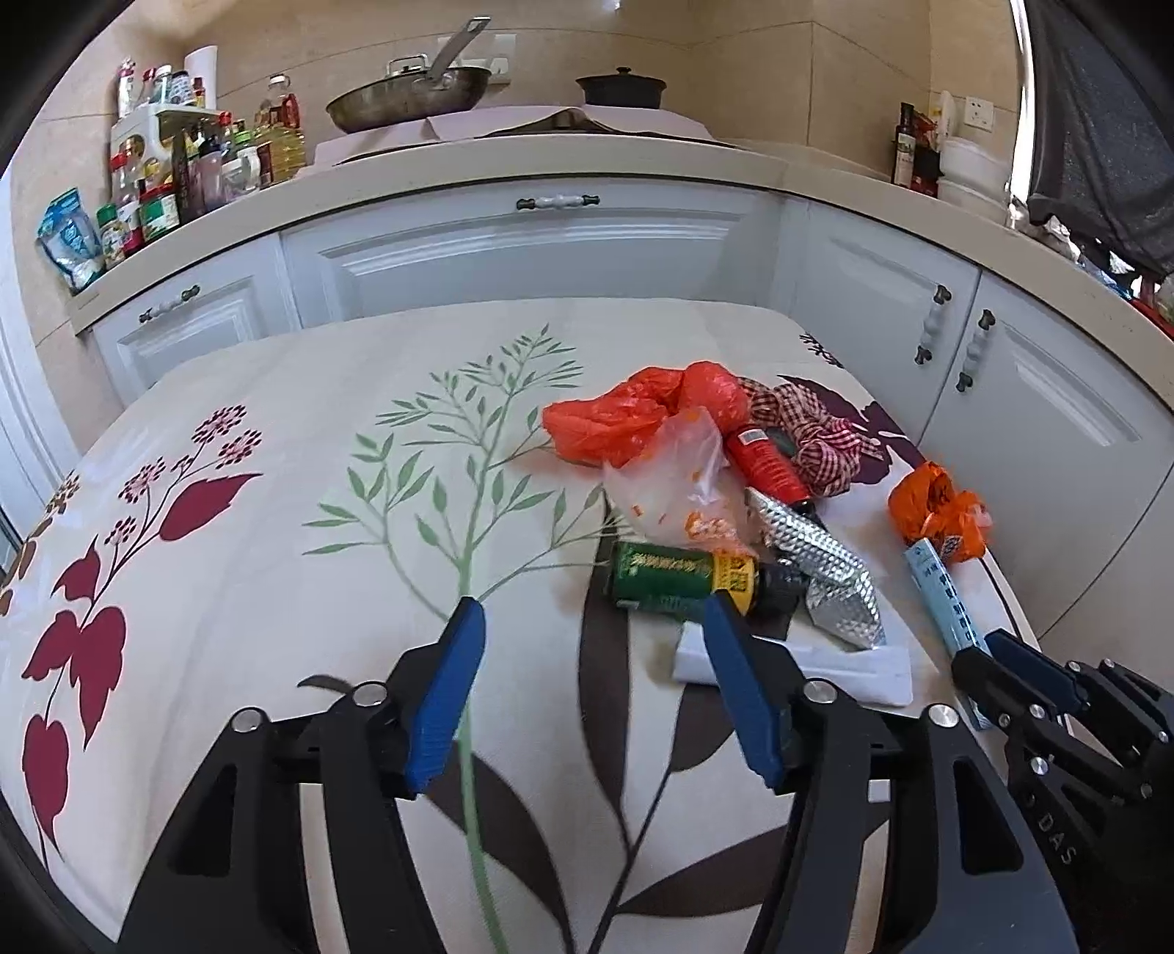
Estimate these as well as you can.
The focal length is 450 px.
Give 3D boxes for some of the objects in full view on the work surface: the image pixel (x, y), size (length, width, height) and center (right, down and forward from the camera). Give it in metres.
- silver foil packet: [841, 601]; [0.072, 0.023, 0.028]; [0.089, 0.037, 0.152] m
- clear plastic bag: [682, 490]; [0.050, 0.041, 0.047]; [0.032, 0.013, 0.166] m

